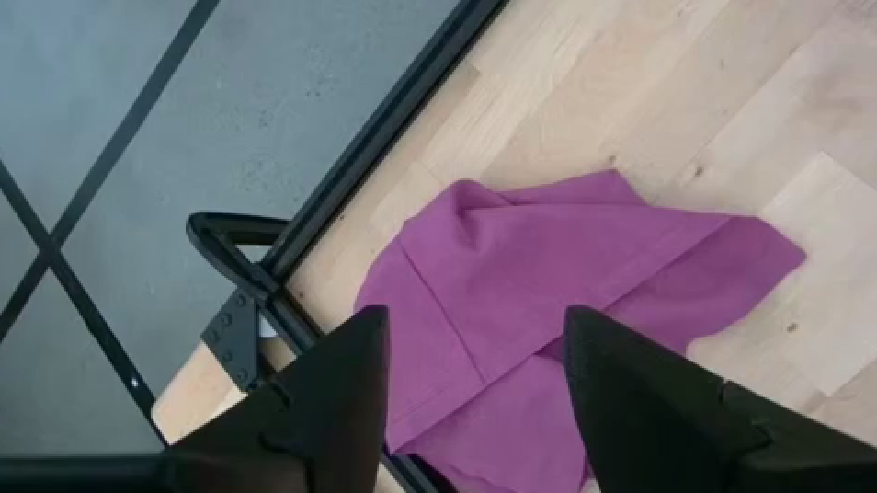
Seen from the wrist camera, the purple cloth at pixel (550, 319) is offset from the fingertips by sixty-three millimetres right.
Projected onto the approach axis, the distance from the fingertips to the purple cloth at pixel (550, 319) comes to two hundred eighteen millimetres.
